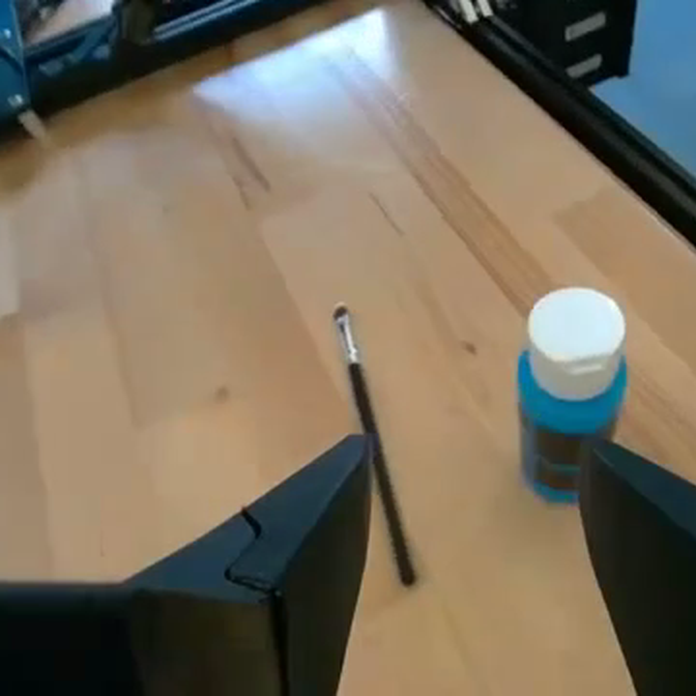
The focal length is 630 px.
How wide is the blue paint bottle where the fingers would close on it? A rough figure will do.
0.03 meters
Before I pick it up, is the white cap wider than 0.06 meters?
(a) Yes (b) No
(b)
